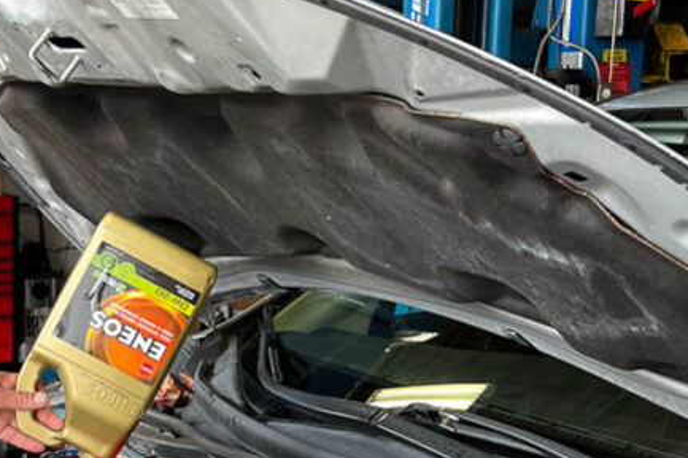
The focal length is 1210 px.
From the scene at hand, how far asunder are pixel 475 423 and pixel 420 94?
84 centimetres

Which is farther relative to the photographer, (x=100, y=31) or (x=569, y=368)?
(x=569, y=368)

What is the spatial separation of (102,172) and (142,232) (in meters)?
0.18

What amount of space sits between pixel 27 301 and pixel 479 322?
4.84 m

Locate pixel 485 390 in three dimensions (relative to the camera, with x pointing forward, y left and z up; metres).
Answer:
(2.11, -0.24, -0.28)

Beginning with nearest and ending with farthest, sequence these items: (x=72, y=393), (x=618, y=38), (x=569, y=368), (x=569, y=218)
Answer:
(x=569, y=218)
(x=72, y=393)
(x=569, y=368)
(x=618, y=38)

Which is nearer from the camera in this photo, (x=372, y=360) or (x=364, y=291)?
(x=364, y=291)

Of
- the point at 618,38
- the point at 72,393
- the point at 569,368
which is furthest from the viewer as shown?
the point at 618,38

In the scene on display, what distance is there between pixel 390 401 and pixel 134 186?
0.63 metres

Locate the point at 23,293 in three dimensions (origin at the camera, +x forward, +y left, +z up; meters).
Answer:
(6.17, 1.66, -0.33)

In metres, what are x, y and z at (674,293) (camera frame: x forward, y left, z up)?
(1.36, -0.36, -0.07)

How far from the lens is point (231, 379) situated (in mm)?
2277

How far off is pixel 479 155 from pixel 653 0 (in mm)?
3438

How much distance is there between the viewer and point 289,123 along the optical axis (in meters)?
1.50

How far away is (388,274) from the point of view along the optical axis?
1749mm

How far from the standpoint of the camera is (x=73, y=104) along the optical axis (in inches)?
70.1

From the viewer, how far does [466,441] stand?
6.42 feet

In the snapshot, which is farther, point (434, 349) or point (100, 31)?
point (434, 349)

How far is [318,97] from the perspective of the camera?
141cm

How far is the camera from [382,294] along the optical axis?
1.83 meters

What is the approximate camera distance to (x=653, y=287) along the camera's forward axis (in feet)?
4.51

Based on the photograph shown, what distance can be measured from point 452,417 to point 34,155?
2.64 ft

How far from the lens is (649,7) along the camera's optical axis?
4.54 metres
